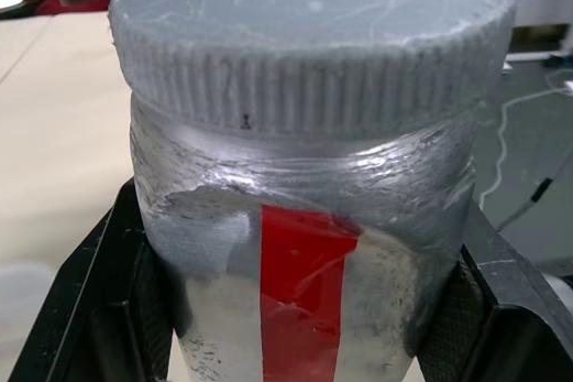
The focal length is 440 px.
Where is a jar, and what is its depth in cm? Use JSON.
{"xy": [311, 224], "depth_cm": 5.4}
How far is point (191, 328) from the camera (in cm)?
7.1
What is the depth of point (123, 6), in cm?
5.6
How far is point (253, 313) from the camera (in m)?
0.06
